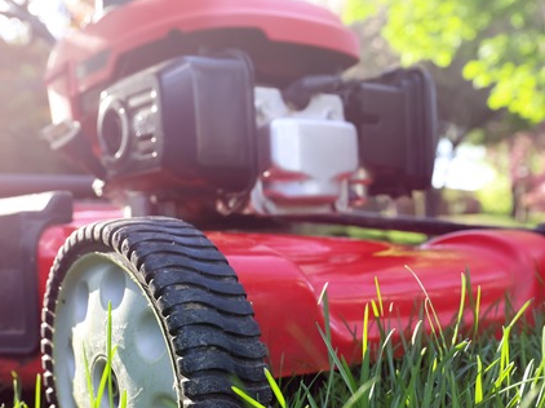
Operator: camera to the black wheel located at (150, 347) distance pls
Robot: 84.7 cm
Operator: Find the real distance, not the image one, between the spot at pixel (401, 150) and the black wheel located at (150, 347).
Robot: 46.7 cm
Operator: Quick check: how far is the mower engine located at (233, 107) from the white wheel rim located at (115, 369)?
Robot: 29.9 cm
